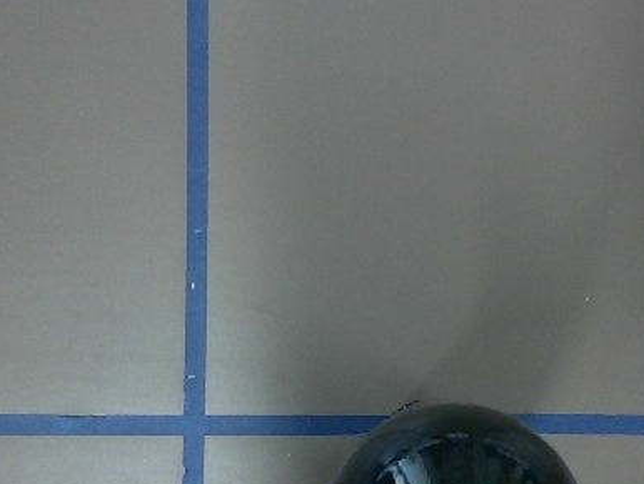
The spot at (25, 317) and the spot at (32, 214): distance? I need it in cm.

4.9 cm

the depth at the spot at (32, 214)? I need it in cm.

38.5 cm

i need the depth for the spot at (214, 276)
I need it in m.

0.379 m

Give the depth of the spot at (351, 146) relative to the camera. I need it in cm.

37.8 cm

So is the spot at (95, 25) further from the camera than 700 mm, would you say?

no

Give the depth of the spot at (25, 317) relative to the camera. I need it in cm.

38.3 cm

